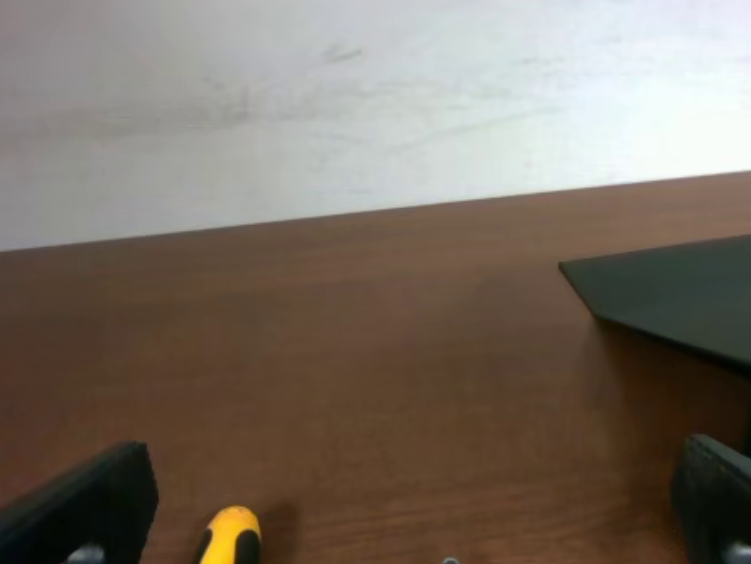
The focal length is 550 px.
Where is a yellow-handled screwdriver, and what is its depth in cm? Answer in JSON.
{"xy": [230, 551], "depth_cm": 23.7}
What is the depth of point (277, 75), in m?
0.560
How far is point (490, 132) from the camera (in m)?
0.605
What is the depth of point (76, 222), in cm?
62.0
